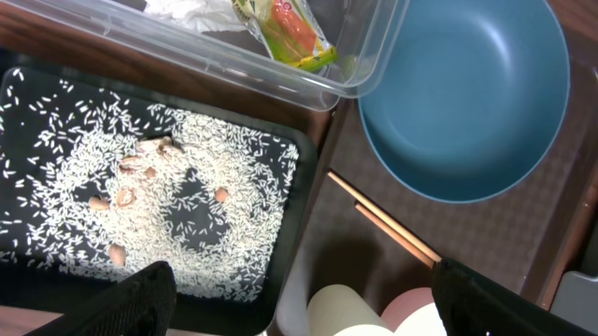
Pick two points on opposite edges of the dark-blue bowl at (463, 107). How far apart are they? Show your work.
Physical size ≈ 18.9 cm
Edges: (360, 101), (566, 101)
Apparent size = 566 - 360 = 206 px
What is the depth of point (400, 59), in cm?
29.2
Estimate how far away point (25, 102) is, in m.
0.25
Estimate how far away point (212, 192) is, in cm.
28.0
